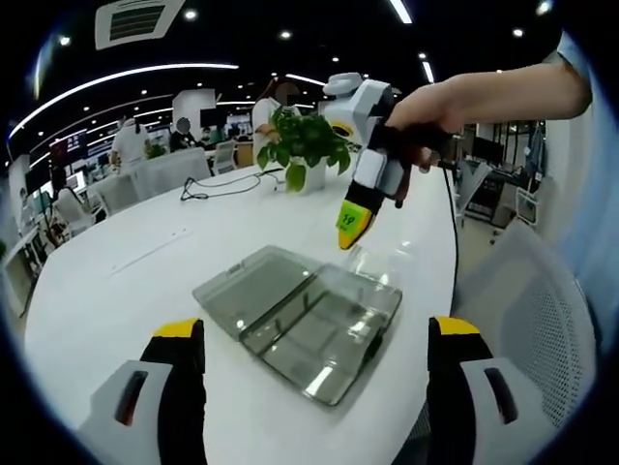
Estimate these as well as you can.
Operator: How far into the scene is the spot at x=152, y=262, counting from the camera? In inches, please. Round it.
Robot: approx. 13 in
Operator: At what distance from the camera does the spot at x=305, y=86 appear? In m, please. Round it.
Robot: approx. 4.37 m
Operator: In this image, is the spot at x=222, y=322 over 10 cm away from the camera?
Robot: yes
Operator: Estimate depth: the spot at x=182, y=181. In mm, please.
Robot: approx. 945 mm
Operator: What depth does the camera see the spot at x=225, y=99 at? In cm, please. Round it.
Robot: approx. 433 cm
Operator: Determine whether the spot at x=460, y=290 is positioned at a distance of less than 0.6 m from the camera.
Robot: yes
